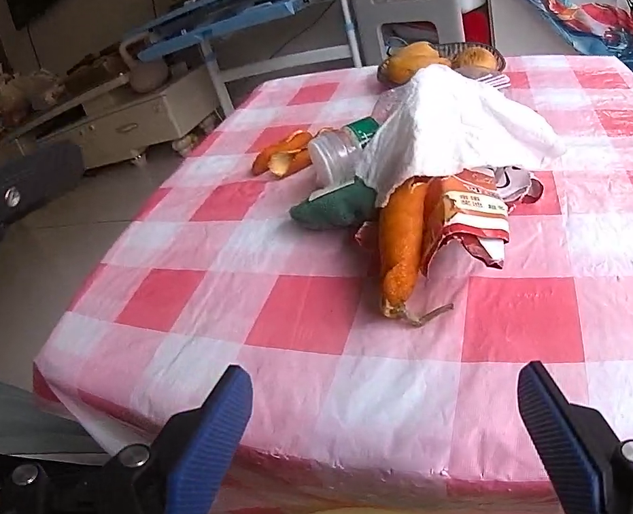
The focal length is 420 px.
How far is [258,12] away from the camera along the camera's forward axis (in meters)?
0.95

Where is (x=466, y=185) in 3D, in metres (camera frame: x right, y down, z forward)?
(0.080, -0.039, 0.213)

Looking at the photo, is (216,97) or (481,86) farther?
(216,97)

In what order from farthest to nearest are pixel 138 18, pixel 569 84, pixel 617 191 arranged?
pixel 138 18
pixel 569 84
pixel 617 191

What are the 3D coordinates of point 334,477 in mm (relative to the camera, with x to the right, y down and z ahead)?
(5, 92, 158)

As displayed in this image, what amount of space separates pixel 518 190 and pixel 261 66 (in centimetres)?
141.4

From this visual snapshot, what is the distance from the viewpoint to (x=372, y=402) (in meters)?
0.17

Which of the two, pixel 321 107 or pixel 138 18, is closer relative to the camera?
pixel 321 107

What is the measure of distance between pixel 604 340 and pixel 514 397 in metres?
0.05

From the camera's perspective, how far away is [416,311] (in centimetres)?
20.0

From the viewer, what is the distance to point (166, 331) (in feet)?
0.79

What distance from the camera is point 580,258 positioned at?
0.622 feet

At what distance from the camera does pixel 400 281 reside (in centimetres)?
18.8

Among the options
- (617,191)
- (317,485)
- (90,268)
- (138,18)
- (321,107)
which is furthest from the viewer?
(138,18)

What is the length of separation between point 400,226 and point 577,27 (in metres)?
1.12

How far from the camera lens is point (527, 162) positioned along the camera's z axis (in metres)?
0.23

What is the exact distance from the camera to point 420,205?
208 millimetres

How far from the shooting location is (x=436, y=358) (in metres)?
0.18

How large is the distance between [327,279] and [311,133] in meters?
0.21

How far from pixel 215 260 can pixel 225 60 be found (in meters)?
1.58

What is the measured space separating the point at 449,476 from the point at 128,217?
1473 millimetres

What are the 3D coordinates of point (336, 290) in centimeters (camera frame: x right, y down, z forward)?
(1.1, 1.8, 22.8)

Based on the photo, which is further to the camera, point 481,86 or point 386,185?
point 481,86
